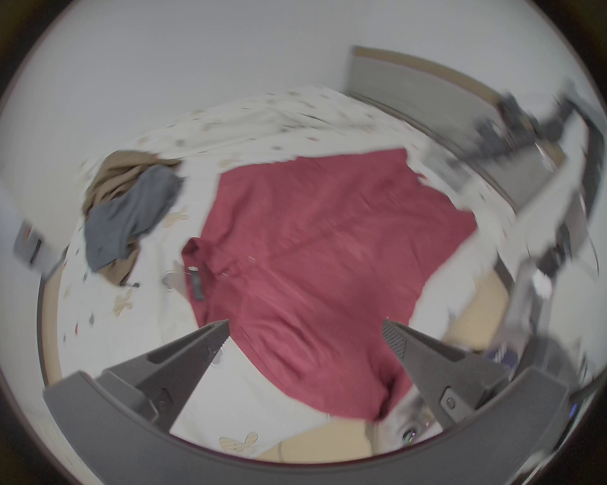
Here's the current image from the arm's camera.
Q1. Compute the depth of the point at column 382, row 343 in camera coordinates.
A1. About 20 centimetres.

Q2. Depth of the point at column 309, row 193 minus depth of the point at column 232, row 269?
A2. About 9 centimetres.

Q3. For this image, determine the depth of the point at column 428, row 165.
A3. About 49 centimetres.

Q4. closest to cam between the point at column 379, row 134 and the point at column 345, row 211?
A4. The point at column 345, row 211.

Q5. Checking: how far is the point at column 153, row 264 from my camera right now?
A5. About 29 centimetres.

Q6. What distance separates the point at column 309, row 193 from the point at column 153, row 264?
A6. About 40 centimetres.

